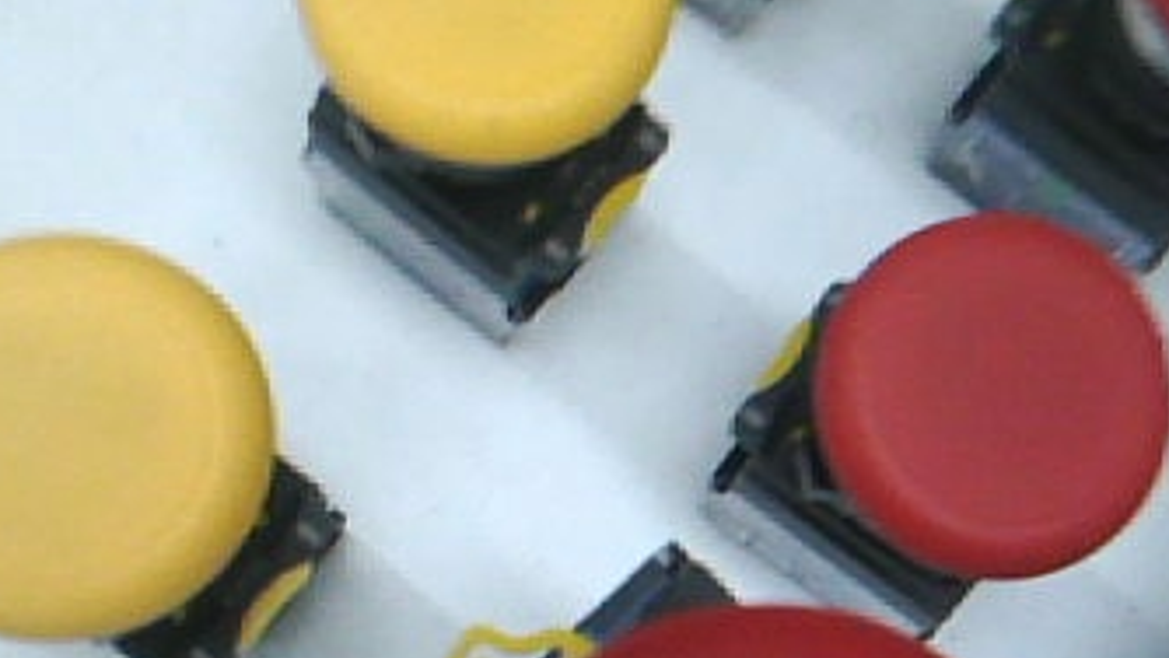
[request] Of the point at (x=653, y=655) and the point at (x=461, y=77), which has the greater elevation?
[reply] The point at (x=653, y=655) is higher.
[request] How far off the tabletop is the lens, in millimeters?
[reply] The camera is at 238 millimetres.
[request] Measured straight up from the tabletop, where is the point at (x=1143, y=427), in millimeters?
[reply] Its height is 74 millimetres.
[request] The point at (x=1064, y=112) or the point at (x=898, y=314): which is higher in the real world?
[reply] It's the point at (x=898, y=314).
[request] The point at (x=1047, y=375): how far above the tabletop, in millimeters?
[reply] It's 74 millimetres up.
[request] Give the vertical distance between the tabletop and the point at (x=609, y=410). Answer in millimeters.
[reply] Its height is 0 millimetres.
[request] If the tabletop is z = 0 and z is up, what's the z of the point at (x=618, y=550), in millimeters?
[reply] Its height is 0 millimetres.
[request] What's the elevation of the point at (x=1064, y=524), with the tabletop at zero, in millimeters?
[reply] Its height is 74 millimetres.
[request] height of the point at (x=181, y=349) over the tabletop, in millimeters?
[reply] It's 74 millimetres up.
